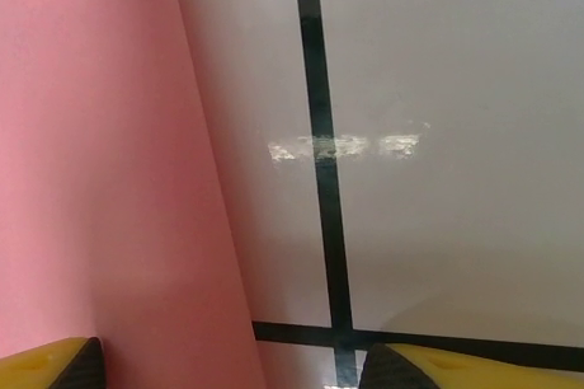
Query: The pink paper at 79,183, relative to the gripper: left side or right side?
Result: Left
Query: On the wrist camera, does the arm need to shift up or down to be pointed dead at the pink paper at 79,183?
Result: Up
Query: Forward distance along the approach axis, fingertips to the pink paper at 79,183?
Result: 1.4 centimetres
